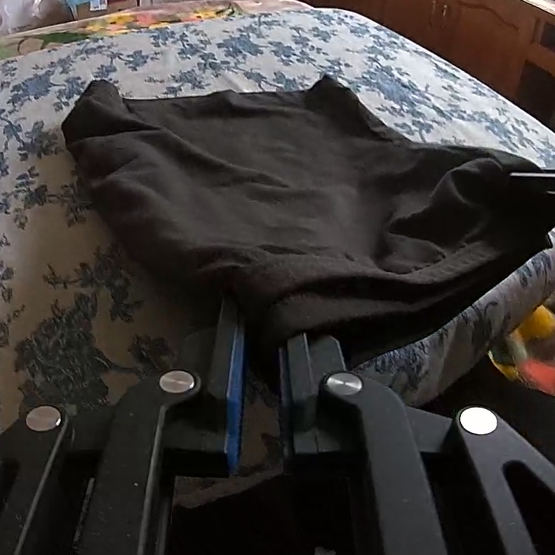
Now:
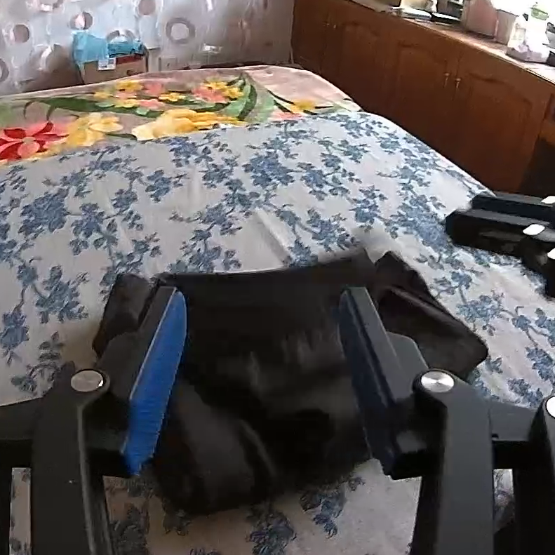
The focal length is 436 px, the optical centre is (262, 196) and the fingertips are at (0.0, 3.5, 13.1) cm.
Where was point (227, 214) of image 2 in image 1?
[198, 75]
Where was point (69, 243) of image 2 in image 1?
[52, 104]
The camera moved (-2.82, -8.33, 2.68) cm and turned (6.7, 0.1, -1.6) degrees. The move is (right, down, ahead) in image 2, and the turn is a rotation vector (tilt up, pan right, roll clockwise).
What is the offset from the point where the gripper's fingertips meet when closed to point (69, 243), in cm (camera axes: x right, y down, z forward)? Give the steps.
Match in image 1: (52, 104)
Lens distortion: too large to triangulate
Estimated depth ≈ 32.8 cm
Right of the camera ≈ -15.7 cm
Down from the camera ≈ 3.8 cm
Offset = (right, down, depth) - fingertips = (-15.7, 3.8, 32.8) - (0.0, 3.5, 13.1) = (-15.7, 0.3, 19.7) cm
Between the fingers? no
